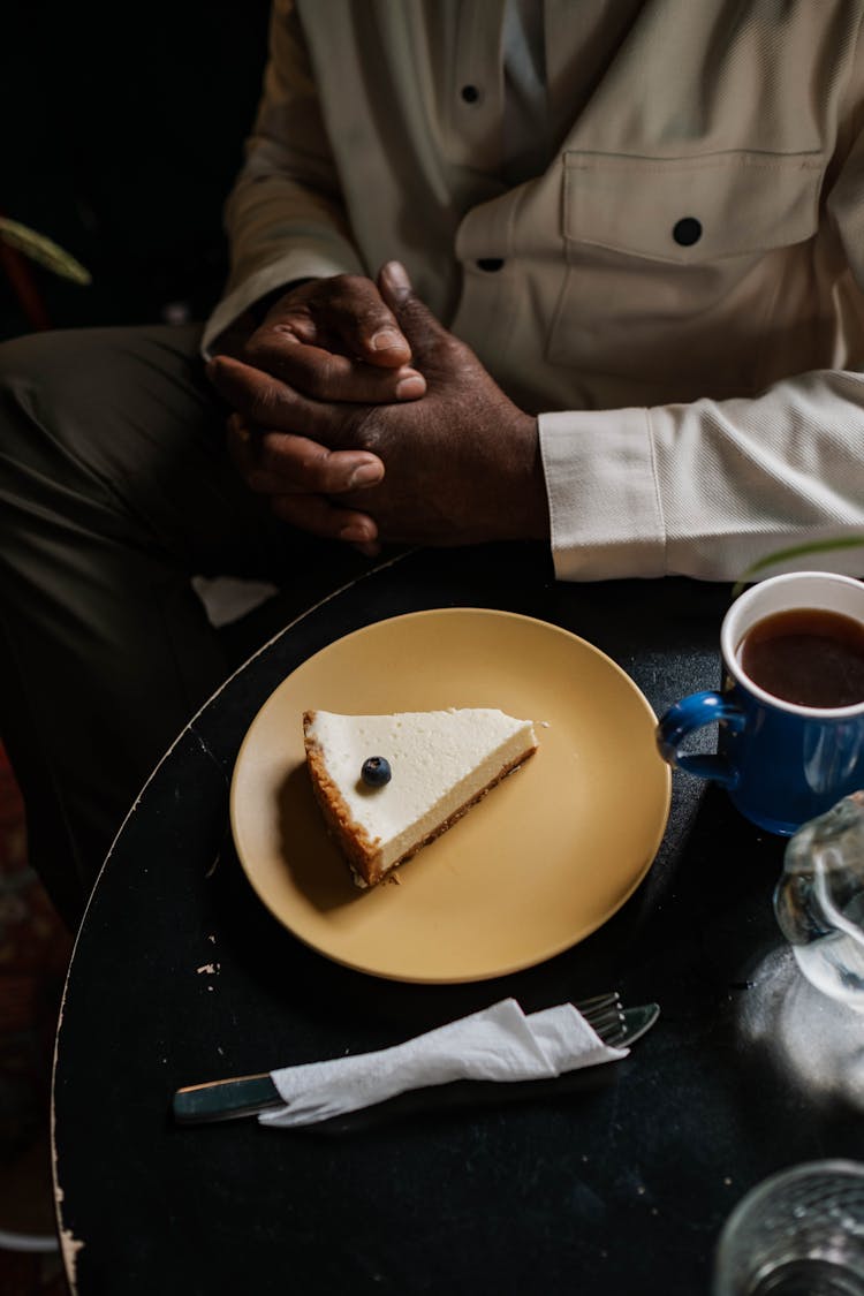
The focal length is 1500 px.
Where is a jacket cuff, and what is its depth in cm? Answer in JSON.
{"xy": [603, 494], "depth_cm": 80.6}
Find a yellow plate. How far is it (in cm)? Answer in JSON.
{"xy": [502, 841], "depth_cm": 71.4}
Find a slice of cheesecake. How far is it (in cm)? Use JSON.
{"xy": [404, 775], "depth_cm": 73.7}
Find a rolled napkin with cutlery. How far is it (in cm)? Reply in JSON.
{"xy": [430, 1066], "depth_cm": 63.0}
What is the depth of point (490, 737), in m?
0.737
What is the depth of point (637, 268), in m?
0.930
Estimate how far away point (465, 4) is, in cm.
90.4
